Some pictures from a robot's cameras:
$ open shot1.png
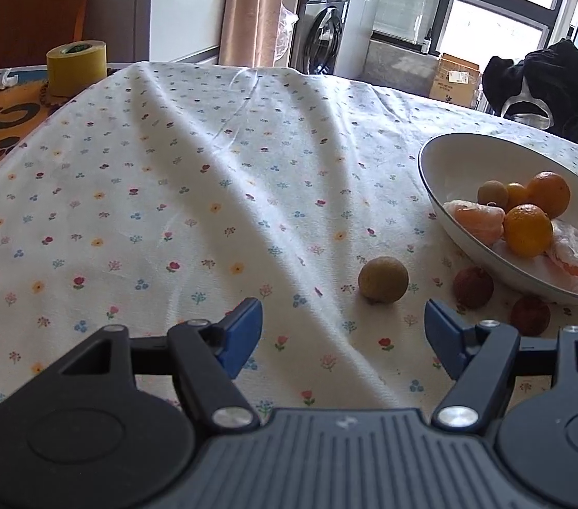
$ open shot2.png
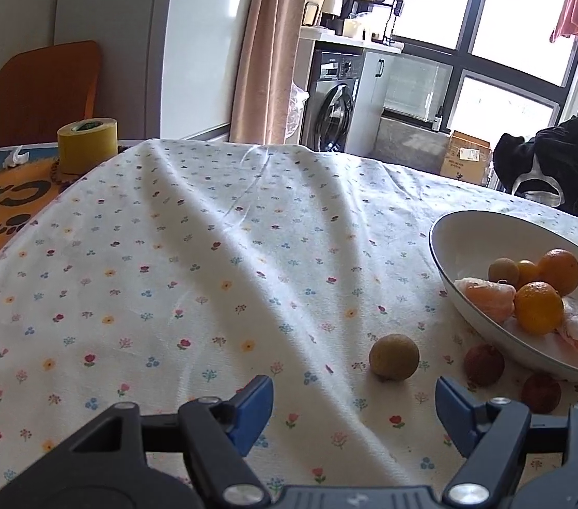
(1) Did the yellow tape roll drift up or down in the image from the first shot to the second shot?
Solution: down
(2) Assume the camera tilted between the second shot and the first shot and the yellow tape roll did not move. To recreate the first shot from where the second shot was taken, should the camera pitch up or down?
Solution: down
